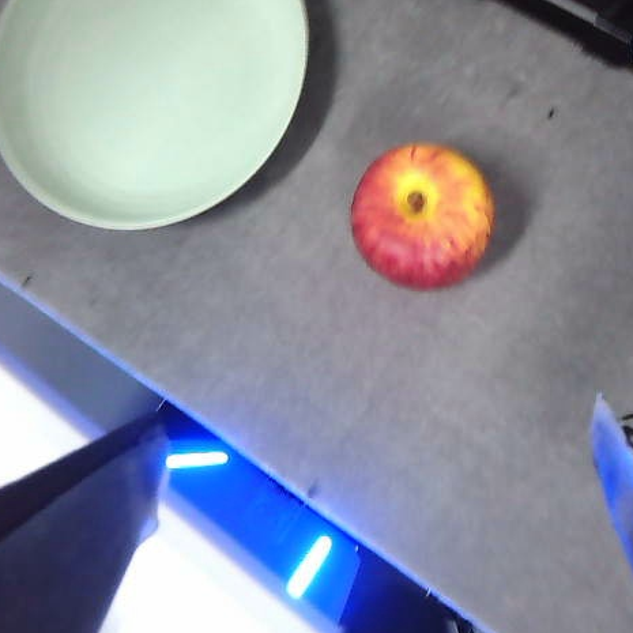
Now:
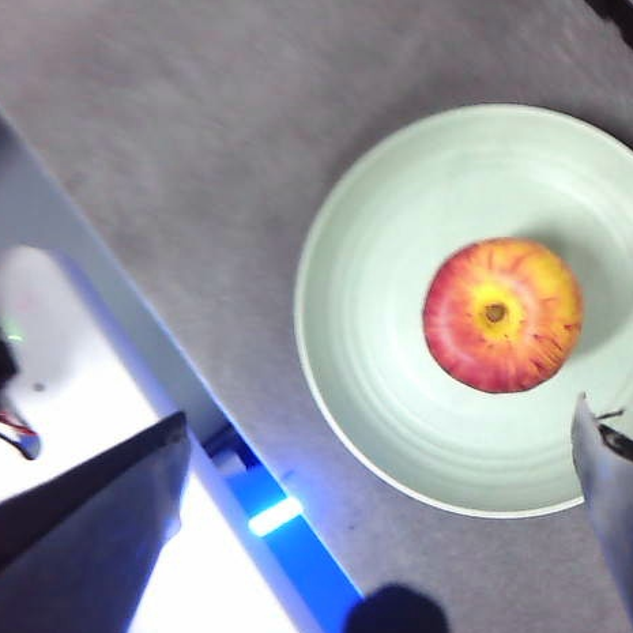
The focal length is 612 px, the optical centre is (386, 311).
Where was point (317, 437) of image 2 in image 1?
[48, 237]
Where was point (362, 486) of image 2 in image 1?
[97, 263]
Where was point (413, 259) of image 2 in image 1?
[88, 58]
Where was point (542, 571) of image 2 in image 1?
[262, 271]
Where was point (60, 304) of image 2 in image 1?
out of view
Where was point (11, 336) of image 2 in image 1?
out of view
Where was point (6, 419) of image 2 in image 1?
out of view
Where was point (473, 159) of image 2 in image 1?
out of view
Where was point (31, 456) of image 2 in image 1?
out of view
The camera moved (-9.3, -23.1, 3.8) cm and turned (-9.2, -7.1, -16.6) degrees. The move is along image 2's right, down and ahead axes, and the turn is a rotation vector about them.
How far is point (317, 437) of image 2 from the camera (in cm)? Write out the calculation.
Match in image 1: (48, 237)
Lens distortion: small
Without the rotation = (48, 237) rotated by (9.2, 7.1, 16.6) degrees = (176, 60)
Parallax in y = 60 - 437 = -377 px
Pixels from centre = 60 - 311 = -251 px
Depth = (focal length * move down - pixels from centre * move ahead) / parallax = (612 * (-23.1) - (-251) * 3.8) / (-377) = (-14137.2 - (-953.8)) / (-377) = -13183.4 / (-377) = 35.0 cm
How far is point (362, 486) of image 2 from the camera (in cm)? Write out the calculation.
Match in image 1: (97, 263)
Lens distortion: small
Without the rotation = (97, 263) rotated by (9.2, 7.1, 16.6) degrees = (215, 98)
Parallax in y = 98 - 486 = -388 px
Pixels from centre = 98 - 311 = -213 px
Depth = (focal length * move down - pixels from centre * move ahead) / parallax = (612 * (-23.1) - (-213) * 3.8) / (-388) = (-14137.2 - (-809.4)) / (-388) = -13327.8 / (-388) = 34.4 cm
